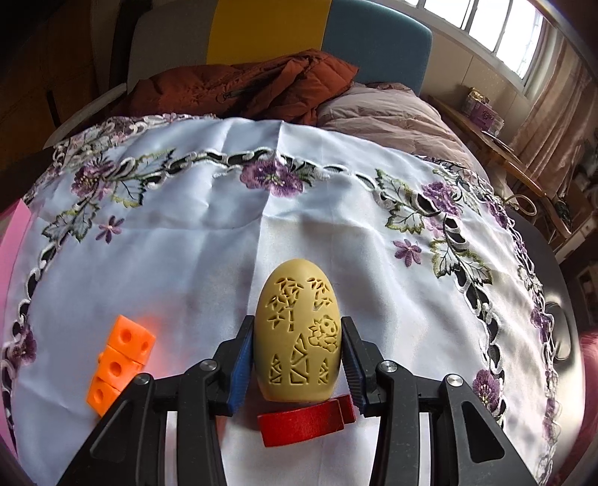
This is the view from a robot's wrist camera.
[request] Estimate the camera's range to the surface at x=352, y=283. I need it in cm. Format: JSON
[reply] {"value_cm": 15.2}
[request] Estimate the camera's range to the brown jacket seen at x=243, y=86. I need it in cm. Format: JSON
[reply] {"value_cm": 39.9}
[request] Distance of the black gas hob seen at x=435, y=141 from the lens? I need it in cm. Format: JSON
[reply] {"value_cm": null}
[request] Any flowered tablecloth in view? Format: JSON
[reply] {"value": true}
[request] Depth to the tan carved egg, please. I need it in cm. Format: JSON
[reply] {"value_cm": 9.8}
